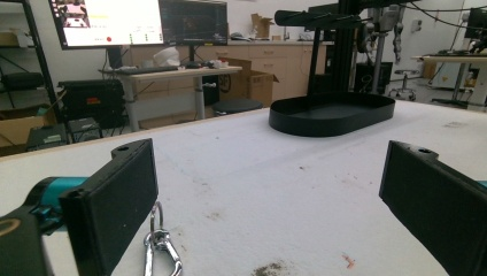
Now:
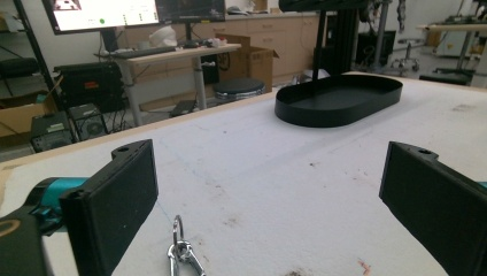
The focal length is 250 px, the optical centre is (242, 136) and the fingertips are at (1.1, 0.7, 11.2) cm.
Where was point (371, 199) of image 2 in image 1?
[359, 200]
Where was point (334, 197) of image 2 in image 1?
[322, 197]
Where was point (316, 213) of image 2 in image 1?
[302, 210]
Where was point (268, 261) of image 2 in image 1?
[248, 253]
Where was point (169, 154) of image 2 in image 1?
[159, 155]
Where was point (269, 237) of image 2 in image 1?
[252, 231]
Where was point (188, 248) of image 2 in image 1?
[166, 237]
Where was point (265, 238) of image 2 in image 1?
[248, 232]
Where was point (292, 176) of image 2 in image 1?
[281, 177]
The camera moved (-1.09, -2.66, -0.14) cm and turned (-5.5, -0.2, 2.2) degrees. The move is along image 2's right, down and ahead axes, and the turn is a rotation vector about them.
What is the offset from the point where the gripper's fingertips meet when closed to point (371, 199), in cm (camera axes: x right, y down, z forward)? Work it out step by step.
Same point in image 1: (359, 200)
Lens distortion: small
Corrected for the turn = (359, 200) rotated by (5.5, 0.2, -2.2) degrees = (360, 171)
Disparity in y = 171 - 199 = -28 px
Pixels from centre = 171 - 136 = 35 px
Depth = (focal length · move down - pixels from centre · move ahead) / disparity = (250 · (-2.66) - 35 · (-0.14)) / (-28) = (-665 - (-4.9)) / (-28) = -660.1 / (-28) = 23.6 cm
Right of the camera = (x - centre x) · depth / focal length = (371 - 242) · 23.6 / 250 = 12.2 cm
Down from the camera = (y - centre y) · depth / focal length = (199 - 136) · 23.6 / 250 = 5.9 cm
From the fingertips = (right, down, depth) - fingertips = (12.2, 5.9, 23.6) - (1.1, 0.7, 11.2) = (11.1, 5.2, 12.4) cm
Would the fingertips close on that exact spot? no
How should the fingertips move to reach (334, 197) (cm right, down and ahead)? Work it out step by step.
Same point in image 1: (322, 197)
Lens distortion: small
Corrected for the turn = (322, 197) rotated by (5.5, 0.2, -2.2) degrees = (323, 169)
Disparity in y = 169 - 197 = -28 px
Pixels from centre = 169 - 136 = 33 px
Depth = (focal length · move down - pixels from centre · move ahead) / disparity = (250 · (-2.66) - 33 · (-0.14)) / (-28) = (-665 - (-4.62)) / (-28) = -660.38 / (-28) = 23.6 cm
Right of the camera = (x - centre x) · depth / focal length = (334 - 242) · 23.6 / 250 = 8.7 cm
Down from the camera = (y - centre y) · depth / focal length = (197 - 136) · 23.6 / 250 = 5.8 cm
From the fingertips = (right, down, depth) - fingertips = (8.7, 5.8, 23.6) - (1.1, 0.7, 11.2) = (7.6, 5.1, 12.4) cm
Would the fingertips close on that exact spot? no
